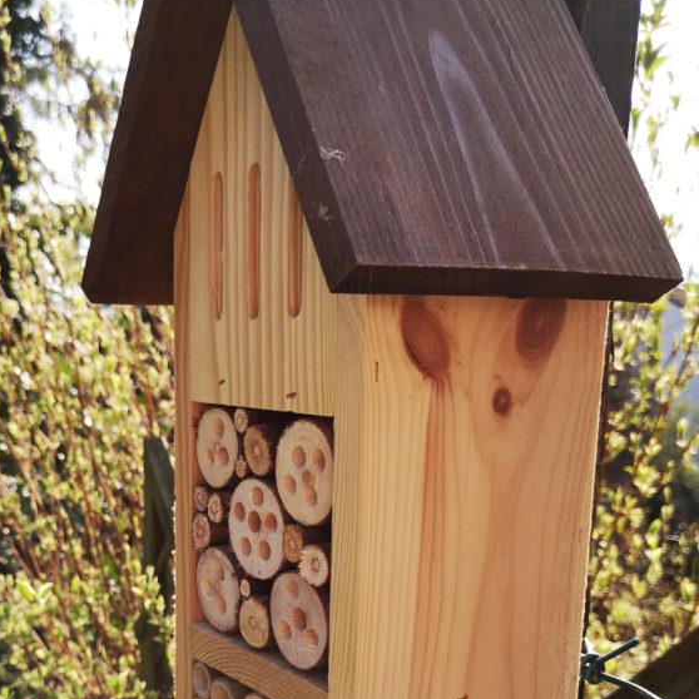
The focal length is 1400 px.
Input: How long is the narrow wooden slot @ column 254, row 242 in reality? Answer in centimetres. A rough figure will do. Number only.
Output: 5
